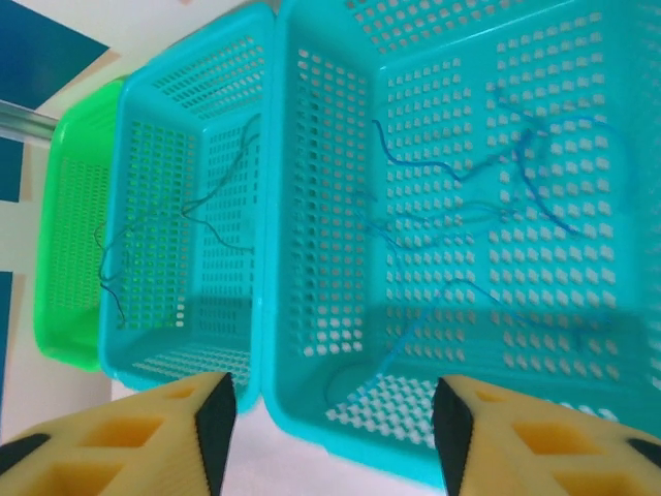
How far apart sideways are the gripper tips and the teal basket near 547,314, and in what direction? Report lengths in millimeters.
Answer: 149 millimeters to the right.
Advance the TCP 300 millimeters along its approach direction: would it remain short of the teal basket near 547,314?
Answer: No.
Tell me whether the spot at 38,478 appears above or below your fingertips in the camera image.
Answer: Below.
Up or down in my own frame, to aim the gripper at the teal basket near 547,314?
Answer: Down.
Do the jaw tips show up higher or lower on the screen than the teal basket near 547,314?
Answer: Lower.
